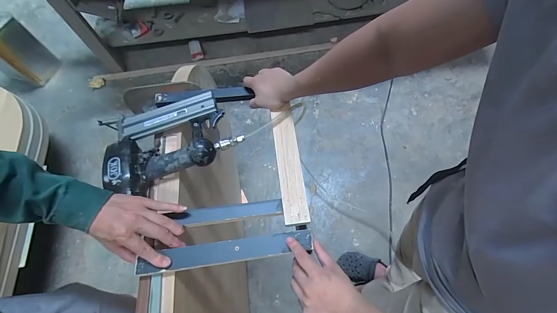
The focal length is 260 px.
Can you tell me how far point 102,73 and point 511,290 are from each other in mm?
2109

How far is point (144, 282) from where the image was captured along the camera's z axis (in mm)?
444

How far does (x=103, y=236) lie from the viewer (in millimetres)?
407

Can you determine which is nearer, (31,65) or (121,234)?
(121,234)

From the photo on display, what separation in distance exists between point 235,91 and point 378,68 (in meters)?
0.336

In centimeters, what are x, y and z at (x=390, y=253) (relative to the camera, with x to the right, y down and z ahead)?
(50.5, 43.3, 115.3)

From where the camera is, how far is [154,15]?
1.688m

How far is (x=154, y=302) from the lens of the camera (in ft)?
1.389

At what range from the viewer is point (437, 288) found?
1.460ft

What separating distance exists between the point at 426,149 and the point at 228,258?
1285 mm

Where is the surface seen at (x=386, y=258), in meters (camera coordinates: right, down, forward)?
(0.481, 0.455, 1.144)

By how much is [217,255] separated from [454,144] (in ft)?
4.560

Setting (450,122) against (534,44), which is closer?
(534,44)

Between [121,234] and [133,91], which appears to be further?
[133,91]

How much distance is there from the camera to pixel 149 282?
0.444m

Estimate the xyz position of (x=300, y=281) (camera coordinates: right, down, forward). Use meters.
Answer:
(0.035, 0.195, 0.409)

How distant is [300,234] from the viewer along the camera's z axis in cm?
45.8

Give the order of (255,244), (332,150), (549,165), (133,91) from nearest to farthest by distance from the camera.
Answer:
(549,165)
(255,244)
(133,91)
(332,150)

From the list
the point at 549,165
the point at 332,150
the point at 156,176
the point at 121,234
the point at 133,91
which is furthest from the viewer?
the point at 332,150

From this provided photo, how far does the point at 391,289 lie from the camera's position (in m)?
0.959

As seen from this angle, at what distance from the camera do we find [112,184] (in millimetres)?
477

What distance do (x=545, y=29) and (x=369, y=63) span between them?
203 mm

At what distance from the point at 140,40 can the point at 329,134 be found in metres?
1.258
